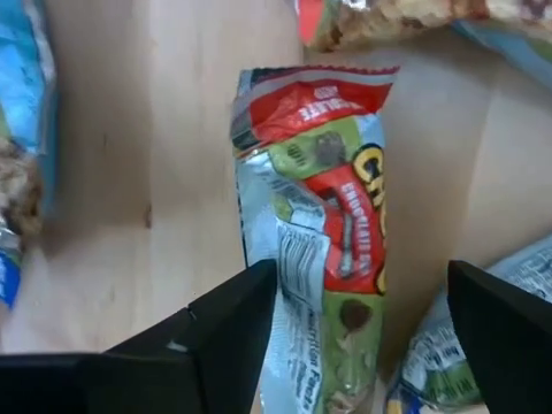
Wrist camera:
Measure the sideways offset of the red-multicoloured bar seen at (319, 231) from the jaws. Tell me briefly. From here, 1.2 cm to the left.
